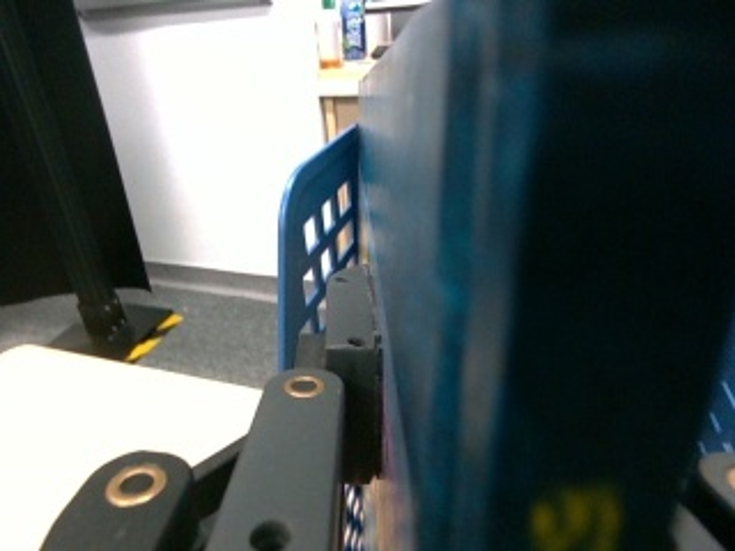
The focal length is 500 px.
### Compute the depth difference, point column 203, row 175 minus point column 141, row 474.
Roughly 152 cm.

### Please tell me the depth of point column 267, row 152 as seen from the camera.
Roughly 148 cm.

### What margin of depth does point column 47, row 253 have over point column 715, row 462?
Roughly 140 cm.

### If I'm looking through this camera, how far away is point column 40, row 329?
Roughly 166 cm.

